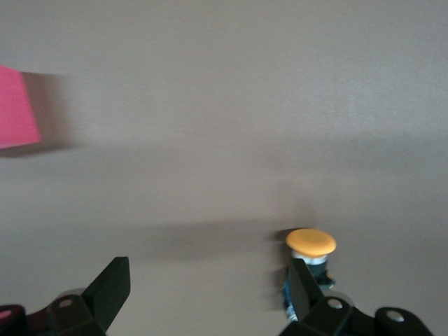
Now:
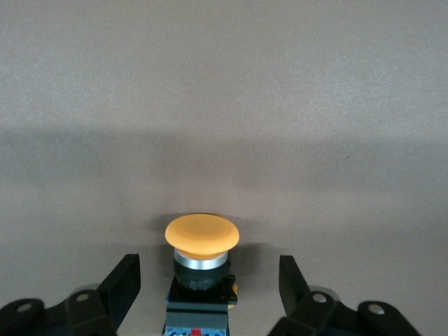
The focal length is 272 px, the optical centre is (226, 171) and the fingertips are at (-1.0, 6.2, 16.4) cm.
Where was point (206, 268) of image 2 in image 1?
[315, 264]
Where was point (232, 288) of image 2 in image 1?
[328, 276]
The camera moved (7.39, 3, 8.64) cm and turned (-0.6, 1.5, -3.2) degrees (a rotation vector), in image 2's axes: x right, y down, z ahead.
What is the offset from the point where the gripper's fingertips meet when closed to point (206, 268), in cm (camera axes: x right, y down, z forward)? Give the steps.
Same point in image 1: (315, 264)
Lens distortion: small
With the camera's turn undone = (315, 264) rotated by (0.6, -1.5, 3.2) degrees = (302, 265)
Shift in x = 302 - 206 = 96 px
Pixels from centre = 302 - 226 = 76 px
Depth = (focal length × move right - pixels from centre × move ahead) / shift = (272 × 7.39 - 76 × 8.64) / 96 = (2010.08 - 656.64) / 96 = 1353.44 / 96 = 14.1 cm
Right of the camera = (x - centre x) × depth / focal length = (206 - 226) × 14.1 / 272 = -1.0 cm
Down from the camera = (y - centre y) × depth / focal length = (268 - 171) × 14.1 / 272 = 5.0 cm
From the fingertips = (right, down, depth) - fingertips = (-1.0, 5.0, 14.1) - (-1.0, 6.2, 16.4) = (0.0, -1.2, -2.3) cm
Would the fingertips close on that exact spot? maybe
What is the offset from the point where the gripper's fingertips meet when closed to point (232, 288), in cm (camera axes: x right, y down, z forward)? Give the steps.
Same point in image 1: (328, 276)
Lens distortion: small
With the camera's turn undone = (328, 276) rotated by (0.6, -1.5, 3.2) degrees = (314, 277)
Shift in x = 314 - 232 = 82 px
Pixels from centre = 314 - 226 = 88 px
Depth = (focal length × move right - pixels from centre × move ahead) / shift = (272 × 7.39 - 88 × 8.64) / 82 = (2010.08 - 760.32) / 82 = 1249.76 / 82 = 15.2 cm
Right of the camera = (x - centre x) × depth / focal length = (232 - 226) × 15.2 / 272 = 0.3 cm
Down from the camera = (y - centre y) × depth / focal length = (288 - 171) × 15.2 / 272 = 6.5 cm
From the fingertips = (right, down, depth) - fingertips = (0.3, 6.5, 15.2) - (-1.0, 6.2, 16.4) = (1.3, 0.3, -1.2) cm
Would the fingertips close on that exact spot? yes
